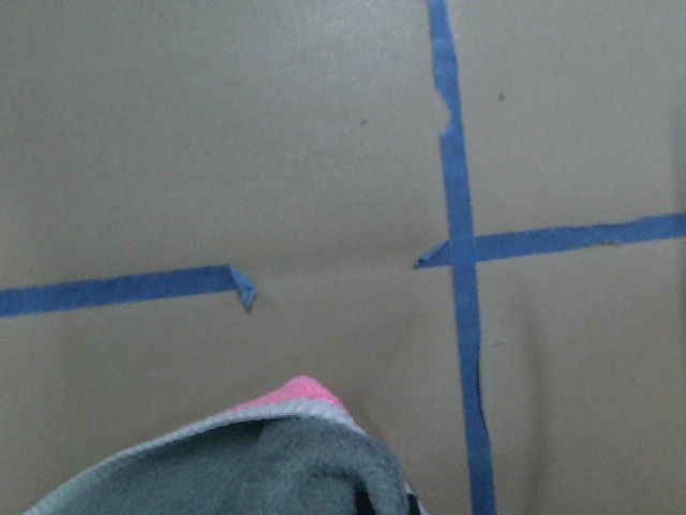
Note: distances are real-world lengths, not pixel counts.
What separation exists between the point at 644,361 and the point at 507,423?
0.06m

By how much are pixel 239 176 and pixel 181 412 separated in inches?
3.54

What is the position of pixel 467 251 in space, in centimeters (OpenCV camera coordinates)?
(4.8, -0.2, 19.4)

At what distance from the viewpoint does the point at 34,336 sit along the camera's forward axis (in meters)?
0.18

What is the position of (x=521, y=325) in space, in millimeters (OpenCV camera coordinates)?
(70, 28, 196)

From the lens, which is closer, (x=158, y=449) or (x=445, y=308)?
(x=158, y=449)

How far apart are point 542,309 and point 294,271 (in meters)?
0.10

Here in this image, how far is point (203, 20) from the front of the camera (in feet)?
0.59

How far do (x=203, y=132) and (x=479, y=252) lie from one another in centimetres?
11.4

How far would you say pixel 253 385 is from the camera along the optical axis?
7.29 inches

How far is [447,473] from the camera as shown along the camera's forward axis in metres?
0.19

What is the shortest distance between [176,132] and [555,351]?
16.9cm

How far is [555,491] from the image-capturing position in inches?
7.84

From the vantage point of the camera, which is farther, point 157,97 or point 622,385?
point 622,385

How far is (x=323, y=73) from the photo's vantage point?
18.6cm

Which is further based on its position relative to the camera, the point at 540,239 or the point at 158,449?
the point at 540,239

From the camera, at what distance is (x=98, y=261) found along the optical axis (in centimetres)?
17.9

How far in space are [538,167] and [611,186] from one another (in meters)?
0.03

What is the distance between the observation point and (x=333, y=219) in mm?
188

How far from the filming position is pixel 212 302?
0.18 m

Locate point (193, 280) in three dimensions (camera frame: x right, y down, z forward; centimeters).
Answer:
(-5.6, 0.9, 18.3)
